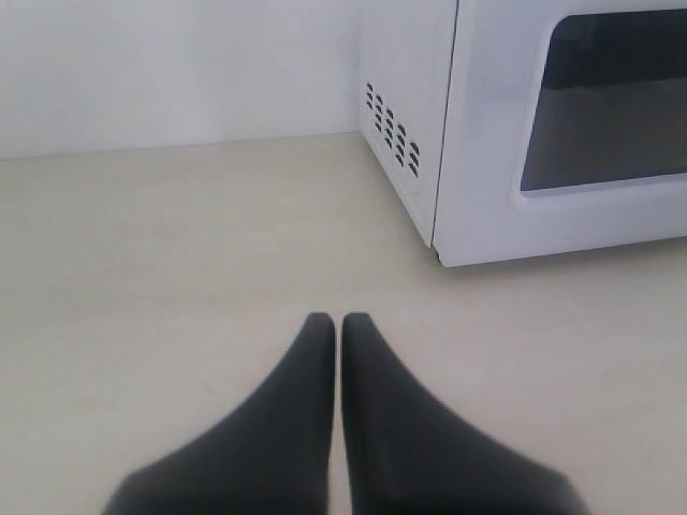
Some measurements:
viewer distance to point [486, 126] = 13.4 in
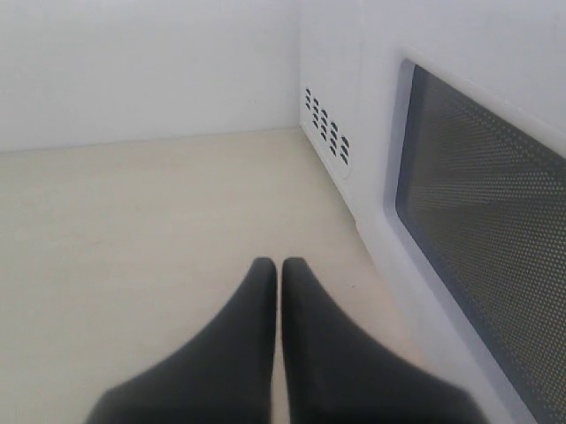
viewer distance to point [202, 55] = 23.4 in
